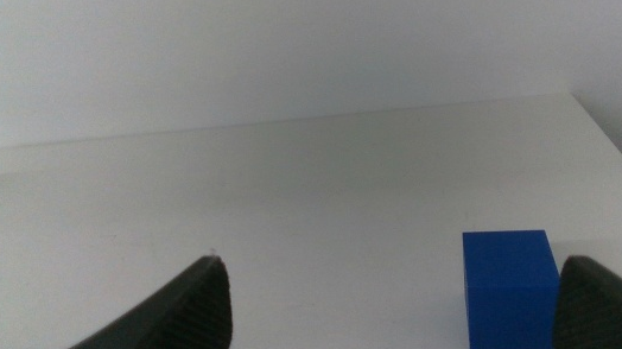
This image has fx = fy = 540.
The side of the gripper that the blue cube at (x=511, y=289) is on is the right.
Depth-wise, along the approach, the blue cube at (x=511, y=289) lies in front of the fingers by 145 millimeters.
